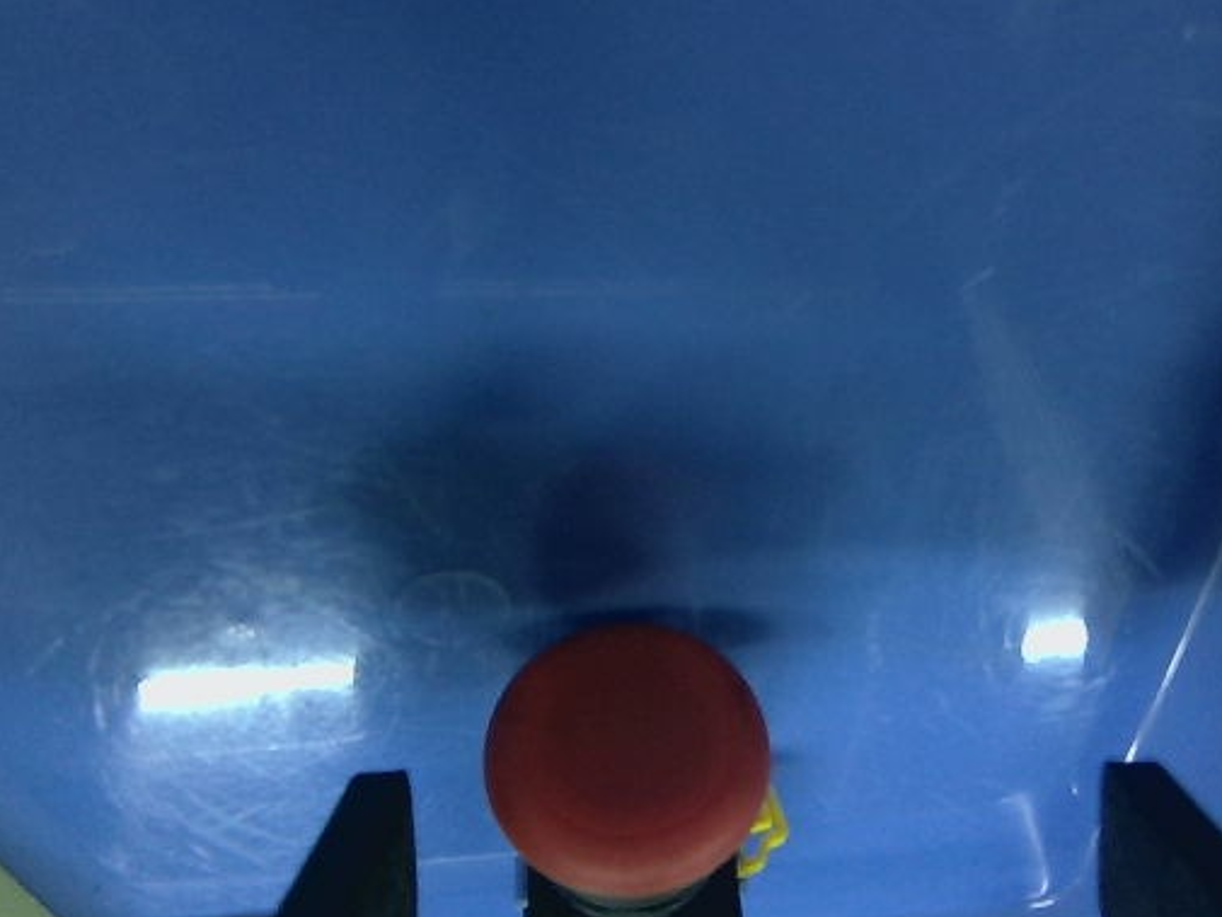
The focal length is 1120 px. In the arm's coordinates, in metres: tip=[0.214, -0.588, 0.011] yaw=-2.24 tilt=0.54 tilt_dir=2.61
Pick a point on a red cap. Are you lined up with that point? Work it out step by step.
Red cap: pixel (625, 751)
Where the gripper would land: (727, 668)
Gap right in the image ≈ -0.018 m
Gap up in the image ≈ 0.014 m, after correcting for the viewing angle (in raw pixels, the point is below the landing spot)
Image right, in the arm's axes = (cos(yaw), sin(yaw)) = (cos(-2.24), sin(-2.24)) = (-0.620, -0.784)
Image up, in the arm's axes = (-sin(yaw), cos(yaw)) = (0.784, -0.620)
Move = gap right × image right + gap up × image up = -0.018 × (-0.620, -0.784) + 0.014 × (0.784, -0.620) = (0.022, 0.005) m
Goal = tip + move = (0.214, -0.588) + (0.022, 0.005) = (0.236, -0.583) m
Length of the move = √(0.022² + 0.005²) = 0.023 m
Lined up (within 0.02 m)? 0.023 ≥ 0.02, so no
